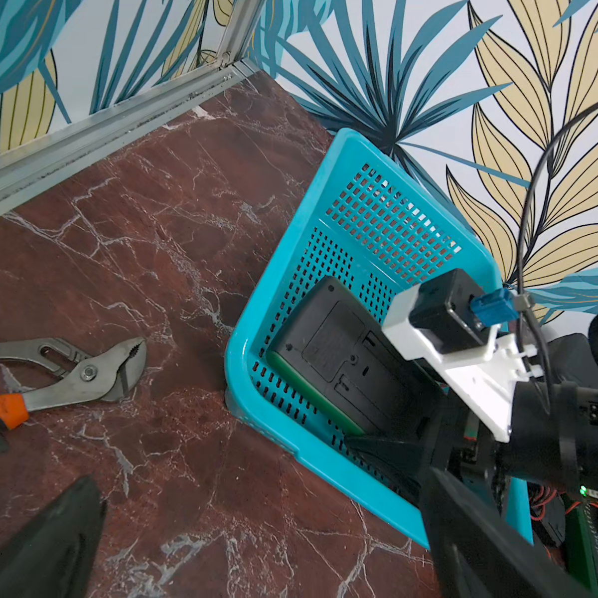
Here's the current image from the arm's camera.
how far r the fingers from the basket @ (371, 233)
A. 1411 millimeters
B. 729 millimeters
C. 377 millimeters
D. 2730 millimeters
C
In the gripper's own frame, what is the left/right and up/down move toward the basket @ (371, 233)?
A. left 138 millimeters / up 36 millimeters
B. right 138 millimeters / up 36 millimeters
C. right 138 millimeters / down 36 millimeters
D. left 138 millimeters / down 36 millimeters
C
